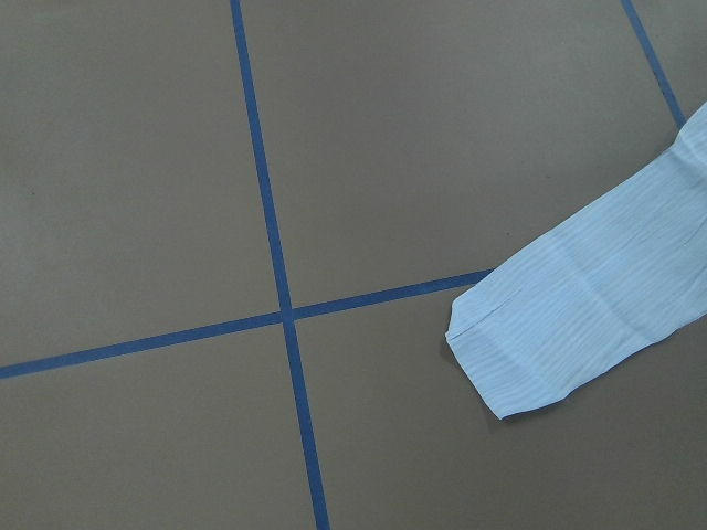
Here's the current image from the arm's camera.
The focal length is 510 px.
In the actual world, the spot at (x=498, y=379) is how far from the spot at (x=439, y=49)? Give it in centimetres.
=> I'd say 32.6 centimetres.
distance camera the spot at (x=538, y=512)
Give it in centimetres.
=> It's about 39.3 centimetres away.
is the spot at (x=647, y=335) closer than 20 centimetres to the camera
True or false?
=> false
